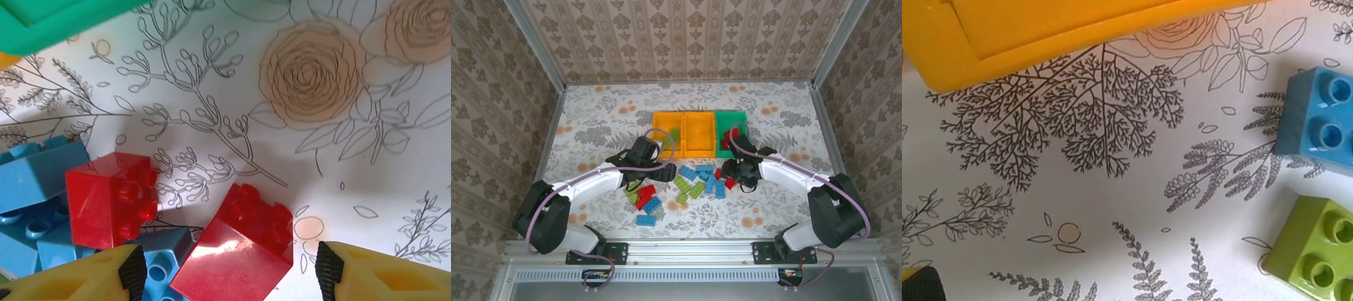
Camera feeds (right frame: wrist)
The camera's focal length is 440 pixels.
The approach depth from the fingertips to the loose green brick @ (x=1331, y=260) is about 4cm.
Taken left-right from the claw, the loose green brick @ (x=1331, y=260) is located 6cm right.
